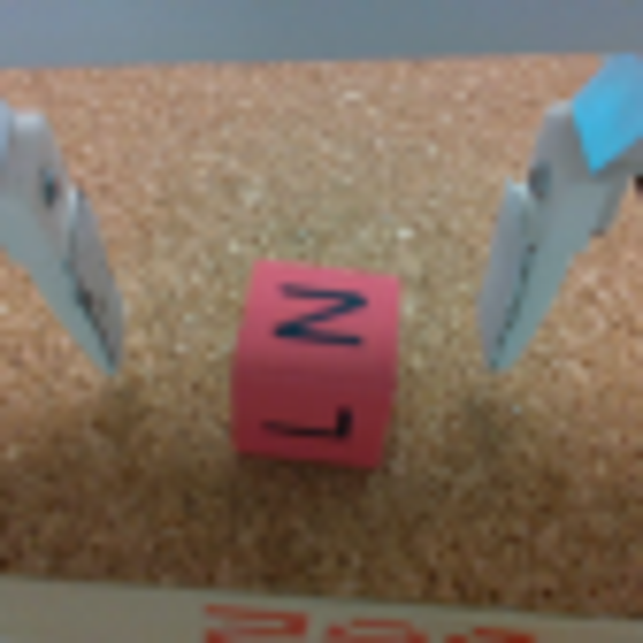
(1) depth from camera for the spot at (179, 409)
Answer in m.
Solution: That's 0.195 metres.
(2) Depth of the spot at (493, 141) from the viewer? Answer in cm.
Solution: That's 27.4 centimetres.
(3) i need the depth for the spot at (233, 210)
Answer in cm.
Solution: About 24.2 centimetres.
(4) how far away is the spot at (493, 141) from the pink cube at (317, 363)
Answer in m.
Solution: 0.144 metres or so.
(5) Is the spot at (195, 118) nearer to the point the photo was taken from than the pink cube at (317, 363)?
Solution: no
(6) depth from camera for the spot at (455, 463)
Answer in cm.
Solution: It's about 19.1 centimetres away.
